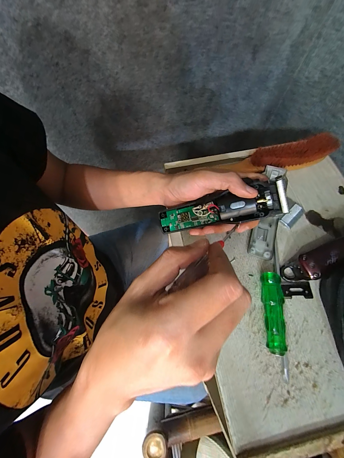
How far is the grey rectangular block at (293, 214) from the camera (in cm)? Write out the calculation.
Opposite edges: (301, 206), (283, 225)
Real size ≈ 4.1 cm
Size in the image = √((301 − 283)² + (225 − 206)²) = 26 px
Focal length ≈ 190 px
Distance = focal length × real size / size in the image = 190 × 4.1 / 26 = 30.0 cm
